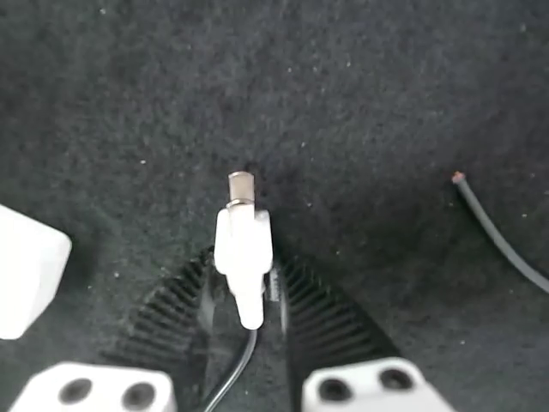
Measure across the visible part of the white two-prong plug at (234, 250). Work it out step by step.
Actual size ≈ 1.6 cm
Edge pixels: (214, 250), (272, 250)
Apparent size = 272 − 214 = 58 px
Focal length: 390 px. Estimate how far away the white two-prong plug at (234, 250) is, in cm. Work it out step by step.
Distance = focal length × actual size ÷ apparent size = 390 × 1.6 ÷ 58 = 10.8 cm
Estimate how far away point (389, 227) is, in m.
0.11
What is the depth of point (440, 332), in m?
0.13
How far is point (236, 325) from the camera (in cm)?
12.8
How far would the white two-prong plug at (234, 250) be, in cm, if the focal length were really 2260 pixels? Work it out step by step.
Distance = focal length × actual size ÷ apparent size = 2260 × 1.6 ÷ 58 = 62.3 cm
